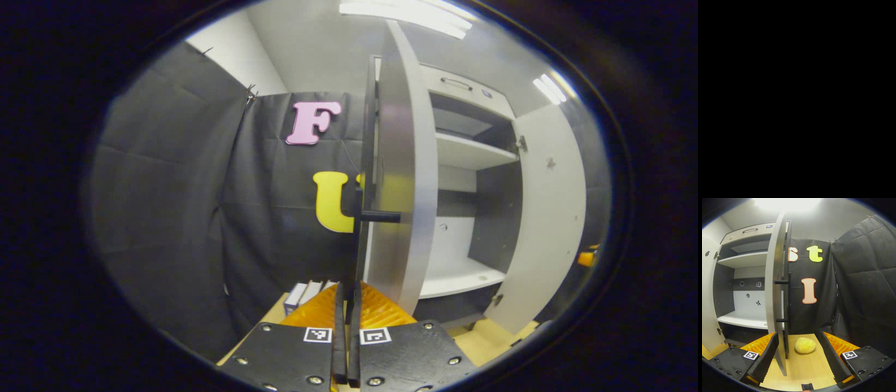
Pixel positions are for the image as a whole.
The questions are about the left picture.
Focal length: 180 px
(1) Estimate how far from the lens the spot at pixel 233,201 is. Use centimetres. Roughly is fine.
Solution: It's 41 centimetres away.
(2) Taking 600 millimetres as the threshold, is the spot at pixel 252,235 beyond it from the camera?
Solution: No
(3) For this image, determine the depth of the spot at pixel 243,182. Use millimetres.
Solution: It's 426 millimetres away.
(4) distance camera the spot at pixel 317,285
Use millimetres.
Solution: Somewhere near 285 millimetres.
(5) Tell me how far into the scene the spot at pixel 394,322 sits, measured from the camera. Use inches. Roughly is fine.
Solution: About 3 inches.
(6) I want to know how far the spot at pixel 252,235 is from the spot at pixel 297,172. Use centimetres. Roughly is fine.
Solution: ~24 centimetres
